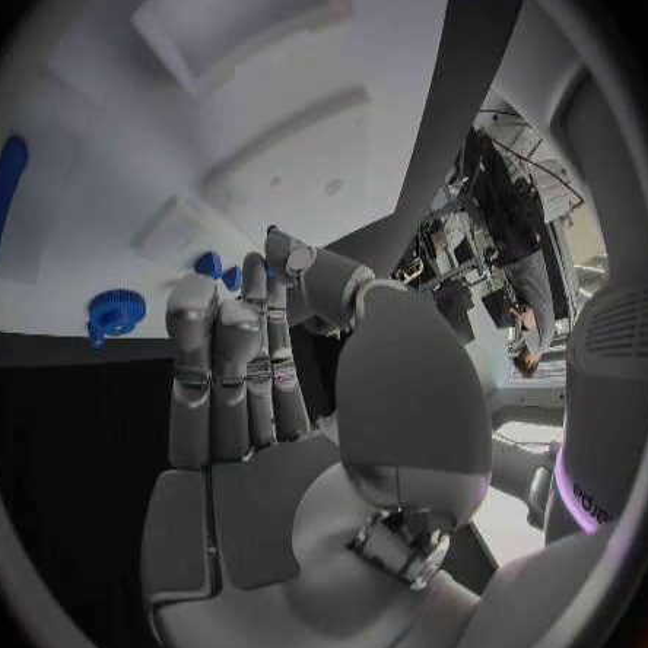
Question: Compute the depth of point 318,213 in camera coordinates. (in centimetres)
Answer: The depth is 17.7cm.

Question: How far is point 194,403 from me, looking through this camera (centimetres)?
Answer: It's about 6.8cm away.

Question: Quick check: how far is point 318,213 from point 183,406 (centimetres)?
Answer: approx 16.8cm

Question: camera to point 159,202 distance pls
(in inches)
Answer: The depth is 3.4in.

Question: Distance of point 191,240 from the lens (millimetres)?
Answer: Estimated at 126mm.

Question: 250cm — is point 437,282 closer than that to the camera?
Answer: yes

